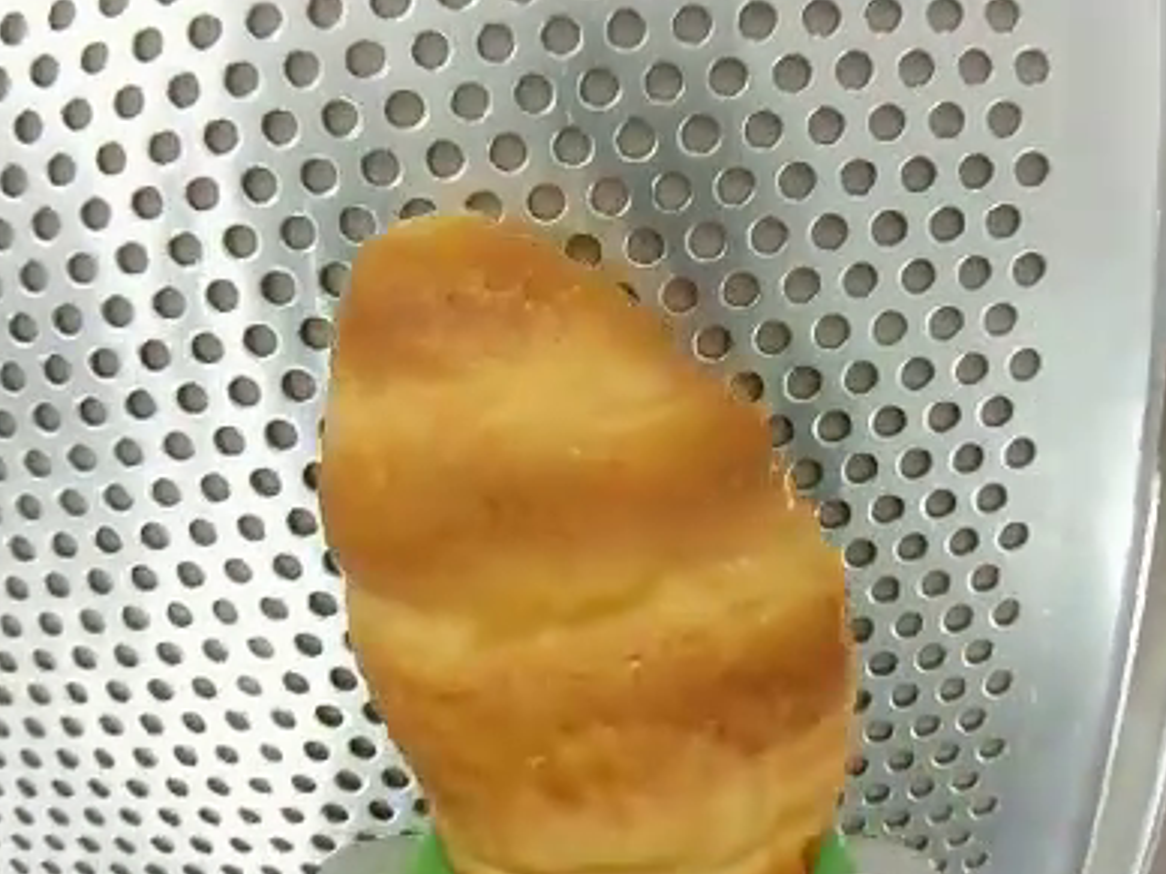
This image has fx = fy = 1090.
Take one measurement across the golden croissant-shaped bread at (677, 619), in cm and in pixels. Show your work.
True size ≈ 4.8 cm
Edges: (398, 735), (834, 555)
Size in pixels = √((834 - 398)² + (735 - 555)²) = 472 px
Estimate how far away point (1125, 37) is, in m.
0.129
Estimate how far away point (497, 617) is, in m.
0.100
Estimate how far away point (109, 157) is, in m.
0.133
